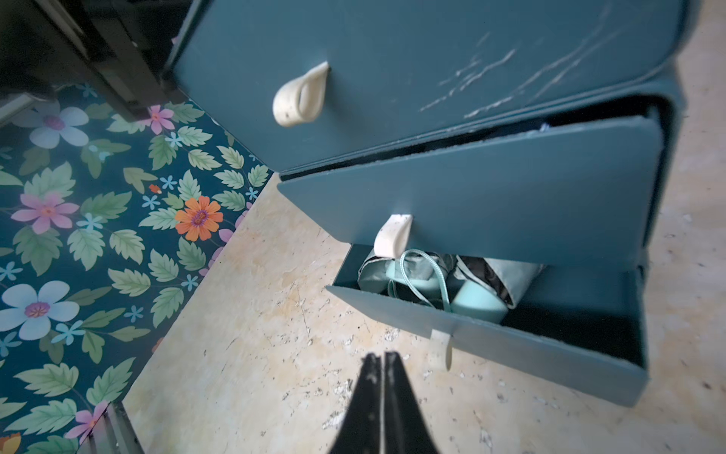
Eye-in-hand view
* **camera-to-pixel (484, 157) distance:** 88 mm
* **viewer distance to pixel (500, 22):** 62 mm
* **estimated depth of pixel (166, 277):** 557 mm
* **farther of pixel (280, 134) and pixel (647, 164):** Pixel (280, 134)
* **sensor-to-pixel (364, 377) distance:** 78 mm
* **lens-to-pixel (242, 45) distance:** 99 mm
* **3D distance between pixel (500, 22) and pixel (242, 45):** 92 mm
